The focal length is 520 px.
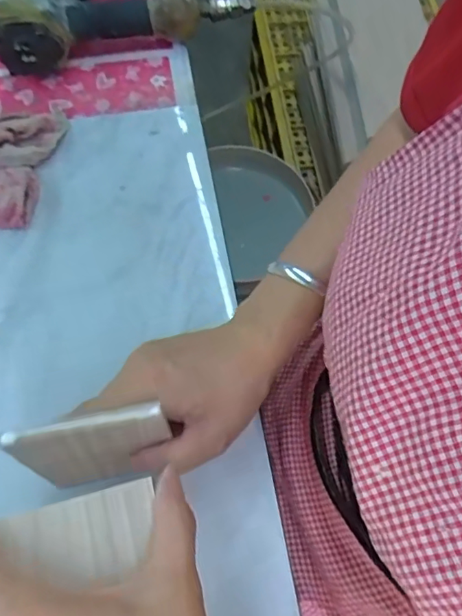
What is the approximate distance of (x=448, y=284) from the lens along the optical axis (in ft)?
0.595

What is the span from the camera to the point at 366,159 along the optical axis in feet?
1.235

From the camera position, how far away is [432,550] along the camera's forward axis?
0.190 metres

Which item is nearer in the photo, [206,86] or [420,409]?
[420,409]

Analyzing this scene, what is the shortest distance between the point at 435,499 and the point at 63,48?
0.505 m

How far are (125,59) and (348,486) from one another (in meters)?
0.464

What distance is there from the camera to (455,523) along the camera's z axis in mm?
184

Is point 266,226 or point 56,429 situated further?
point 266,226

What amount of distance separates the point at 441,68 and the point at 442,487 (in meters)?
0.230

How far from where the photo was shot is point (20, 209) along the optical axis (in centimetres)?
44.0

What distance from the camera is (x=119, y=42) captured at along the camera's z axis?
0.528 meters

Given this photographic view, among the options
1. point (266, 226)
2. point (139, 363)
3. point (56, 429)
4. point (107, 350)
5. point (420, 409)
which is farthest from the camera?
point (266, 226)

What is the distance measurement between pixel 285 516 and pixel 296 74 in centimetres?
89.6

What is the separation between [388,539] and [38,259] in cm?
34.6

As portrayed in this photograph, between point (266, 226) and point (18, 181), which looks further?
point (266, 226)

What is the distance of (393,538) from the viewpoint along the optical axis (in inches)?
8.01

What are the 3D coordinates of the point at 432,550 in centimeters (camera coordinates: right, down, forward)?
(7.2, 8.7, 19.0)

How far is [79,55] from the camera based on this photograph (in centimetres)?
52.0

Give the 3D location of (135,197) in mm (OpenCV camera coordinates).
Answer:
(-85, -99, 464)

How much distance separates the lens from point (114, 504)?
0.282 metres

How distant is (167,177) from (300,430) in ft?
0.829

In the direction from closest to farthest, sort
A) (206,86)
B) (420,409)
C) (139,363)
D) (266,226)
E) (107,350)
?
1. (420,409)
2. (139,363)
3. (107,350)
4. (266,226)
5. (206,86)

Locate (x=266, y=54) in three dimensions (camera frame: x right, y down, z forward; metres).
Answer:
(0.077, -0.548, 1.094)
